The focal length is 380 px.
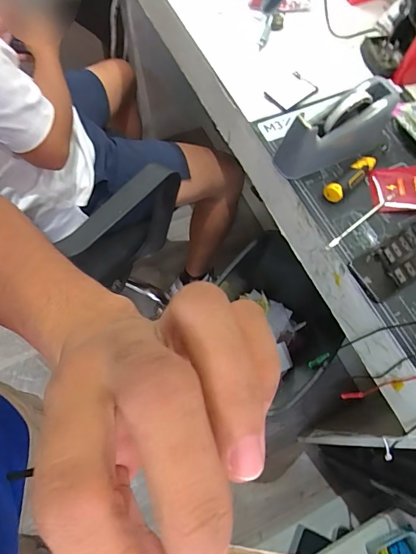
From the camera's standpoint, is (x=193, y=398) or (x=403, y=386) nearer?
(x=193, y=398)

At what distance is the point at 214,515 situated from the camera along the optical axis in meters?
0.084

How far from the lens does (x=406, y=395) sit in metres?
0.578

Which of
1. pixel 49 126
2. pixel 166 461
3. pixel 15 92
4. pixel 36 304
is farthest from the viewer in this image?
pixel 49 126

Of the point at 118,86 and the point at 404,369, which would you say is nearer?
the point at 404,369

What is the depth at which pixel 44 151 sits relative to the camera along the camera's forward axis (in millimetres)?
646

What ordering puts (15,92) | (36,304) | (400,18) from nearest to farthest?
(36,304), (15,92), (400,18)

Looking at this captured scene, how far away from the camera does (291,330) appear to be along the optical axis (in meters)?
1.181

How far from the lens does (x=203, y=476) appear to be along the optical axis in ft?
0.279

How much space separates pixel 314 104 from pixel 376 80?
0.129m

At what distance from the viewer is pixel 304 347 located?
1.192 metres

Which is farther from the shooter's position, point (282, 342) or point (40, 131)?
point (282, 342)

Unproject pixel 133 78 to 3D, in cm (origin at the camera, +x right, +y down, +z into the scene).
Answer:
(-20.6, -54.7, 103.2)

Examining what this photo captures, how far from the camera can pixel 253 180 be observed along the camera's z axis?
802 millimetres

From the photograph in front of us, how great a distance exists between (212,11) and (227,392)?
0.964 m

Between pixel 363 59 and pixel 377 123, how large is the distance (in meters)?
0.286

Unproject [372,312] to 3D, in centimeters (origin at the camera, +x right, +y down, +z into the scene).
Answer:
(25.4, 5.5, 58.1)

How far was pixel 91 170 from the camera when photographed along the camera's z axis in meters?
0.745

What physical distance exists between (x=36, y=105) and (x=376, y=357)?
2.199 feet

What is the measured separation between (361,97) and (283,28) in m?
0.340

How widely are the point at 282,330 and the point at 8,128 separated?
0.896 metres

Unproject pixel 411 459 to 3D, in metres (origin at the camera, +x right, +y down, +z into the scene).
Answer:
(0.432, 0.386, 0.797)

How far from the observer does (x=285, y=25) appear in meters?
0.812
